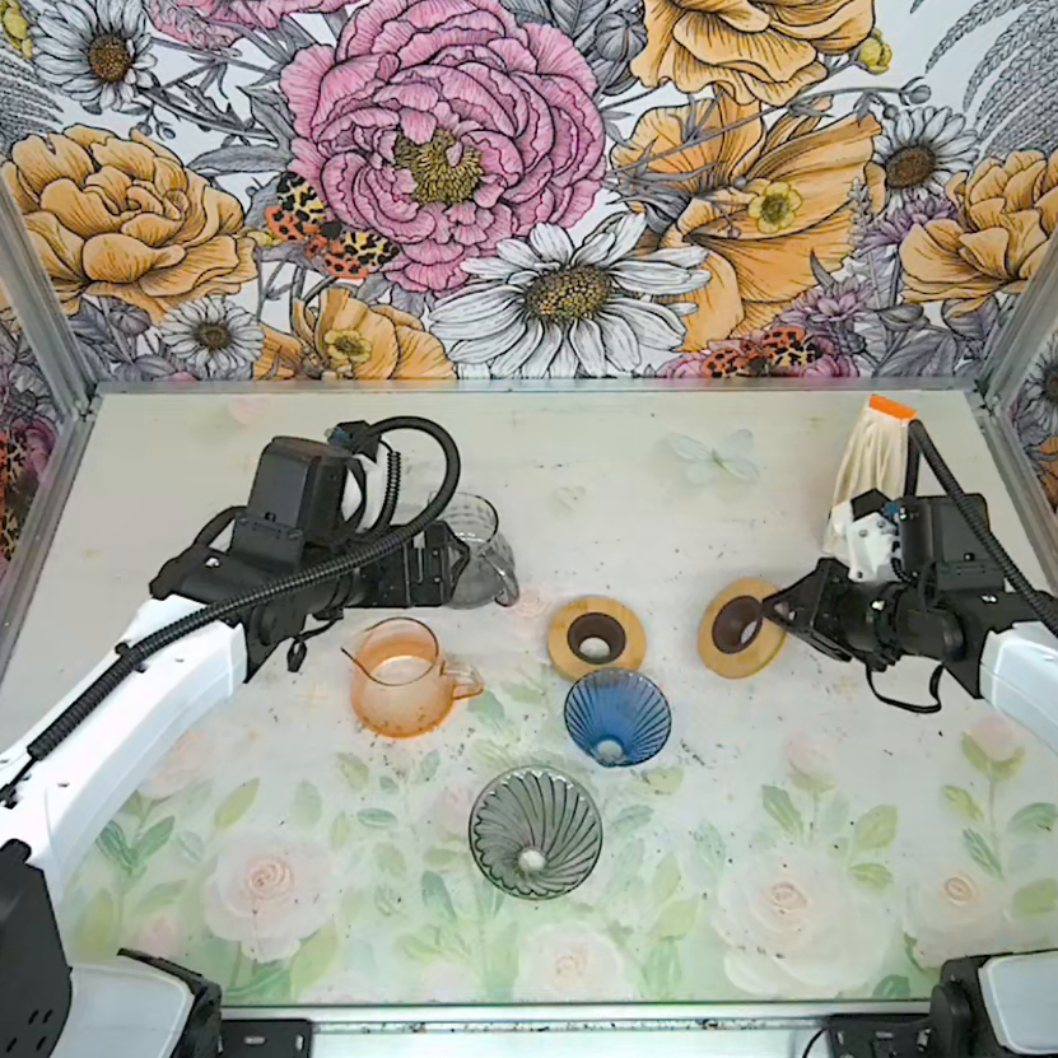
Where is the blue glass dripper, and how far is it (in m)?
(606, 711), 0.909 m
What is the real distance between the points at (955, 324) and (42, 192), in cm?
109.4
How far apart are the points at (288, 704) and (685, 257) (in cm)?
66.5
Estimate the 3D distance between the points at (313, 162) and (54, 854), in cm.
78.4
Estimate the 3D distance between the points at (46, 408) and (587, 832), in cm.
85.7
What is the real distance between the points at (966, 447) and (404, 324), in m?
0.718
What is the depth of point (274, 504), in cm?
64.4
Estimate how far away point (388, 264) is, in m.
1.138
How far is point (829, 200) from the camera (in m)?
1.079
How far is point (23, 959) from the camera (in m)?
0.421
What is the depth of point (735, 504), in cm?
112.6
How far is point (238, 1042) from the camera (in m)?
0.762
